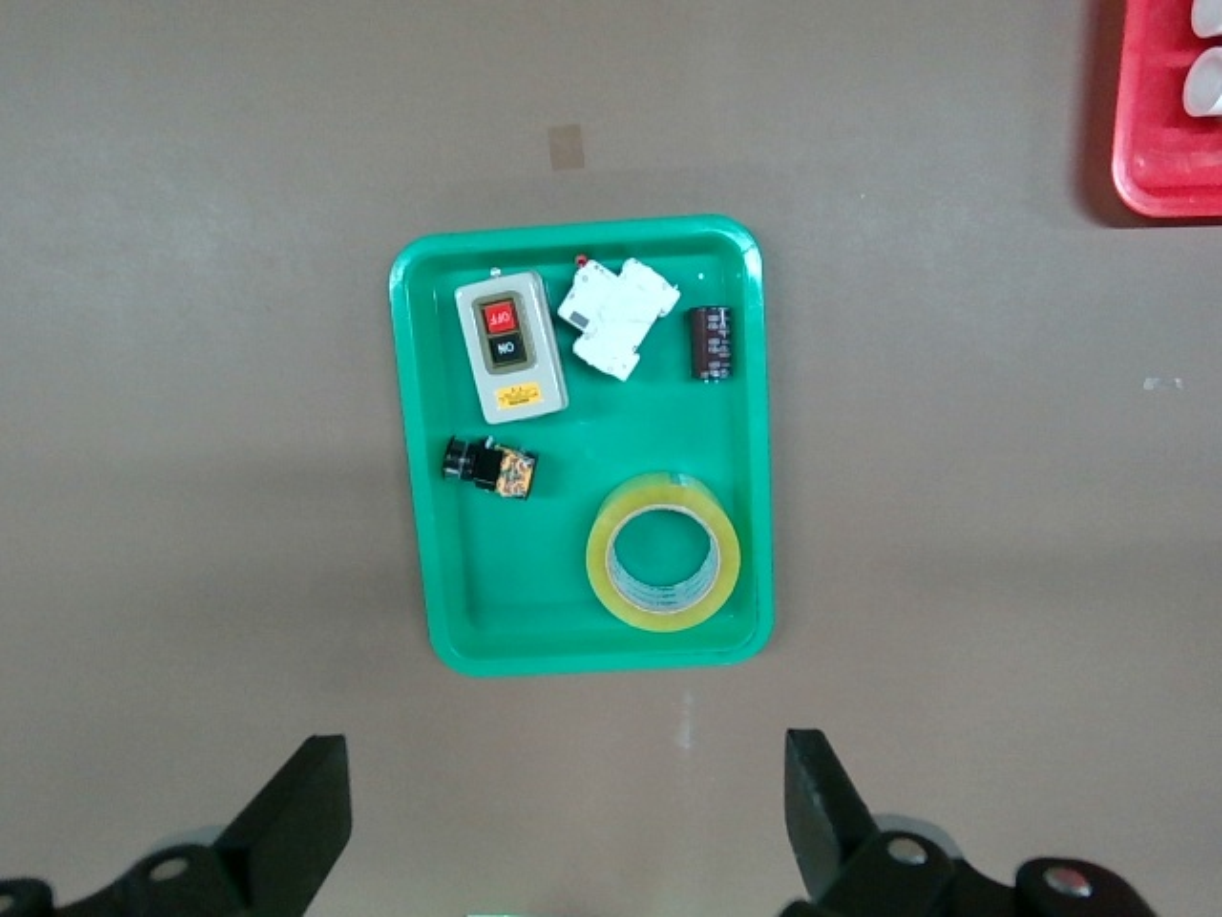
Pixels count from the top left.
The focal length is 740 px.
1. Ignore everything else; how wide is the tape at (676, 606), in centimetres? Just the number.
11
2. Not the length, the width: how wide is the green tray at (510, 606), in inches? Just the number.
10
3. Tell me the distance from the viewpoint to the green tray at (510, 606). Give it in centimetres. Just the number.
59
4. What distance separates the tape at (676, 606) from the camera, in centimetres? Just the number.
55
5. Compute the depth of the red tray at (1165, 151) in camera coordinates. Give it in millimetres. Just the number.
509
